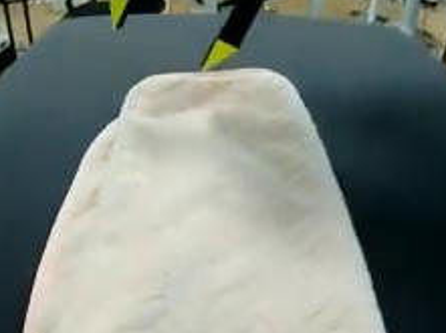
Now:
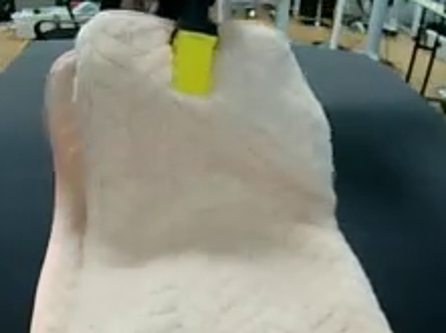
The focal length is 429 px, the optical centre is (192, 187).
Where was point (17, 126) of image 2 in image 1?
[30, 115]
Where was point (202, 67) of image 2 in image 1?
moved
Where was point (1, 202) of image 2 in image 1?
[15, 190]
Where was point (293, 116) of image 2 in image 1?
moved
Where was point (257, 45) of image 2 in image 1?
moved
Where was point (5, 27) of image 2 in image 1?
[39, 1]
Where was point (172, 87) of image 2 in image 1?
moved
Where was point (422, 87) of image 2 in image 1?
out of view
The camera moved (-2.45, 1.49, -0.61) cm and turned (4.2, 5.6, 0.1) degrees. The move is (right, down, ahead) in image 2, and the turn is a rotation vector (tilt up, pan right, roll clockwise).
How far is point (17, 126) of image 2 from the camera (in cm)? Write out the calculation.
Match in image 1: (30, 115)
Lens distortion: too large to triangulate
Depth ≈ 45.7 cm
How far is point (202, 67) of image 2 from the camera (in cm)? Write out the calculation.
Match in image 1: it moved, so can't triangulate
Depth ≈ 26.3 cm
